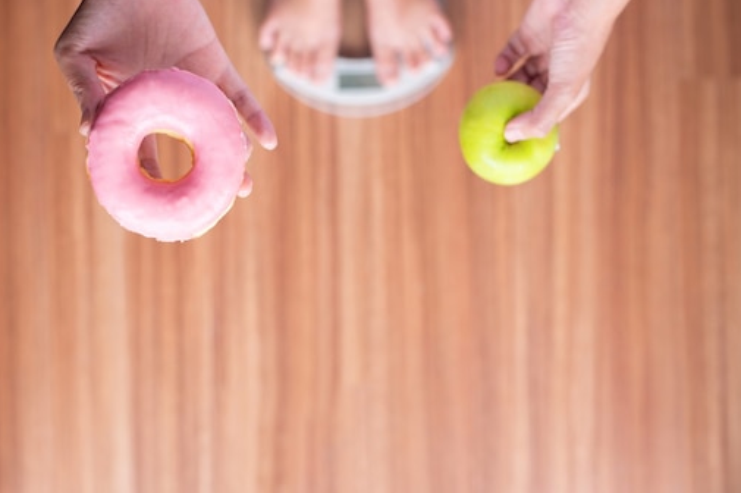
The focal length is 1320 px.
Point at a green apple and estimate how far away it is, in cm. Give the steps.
Pixel: (493, 140)
Endpoints: (487, 85), (517, 184)
Size in pixels = sqrt((517 - 487)^2 + (184 - 85)^2) = 103 px
Physical size ≈ 7.2 cm
Distance = focal length * physical size / size in pixels = 1320 * 7.2 / 103 = 92.3 cm
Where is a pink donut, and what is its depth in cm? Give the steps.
Pixel: (181, 122)
Endpoints: (165, 71), (169, 241)
Size in pixels = sqrt((169 - 165)^2 + (241 - 71)^2) = 170 px
Physical size ≈ 9.0 cm
Distance = focal length * physical size / size in pixels = 1320 * 9.0 / 170 = 69.9 cm
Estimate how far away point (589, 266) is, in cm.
113.0
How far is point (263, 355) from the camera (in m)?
1.115
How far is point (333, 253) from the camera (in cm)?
111.7
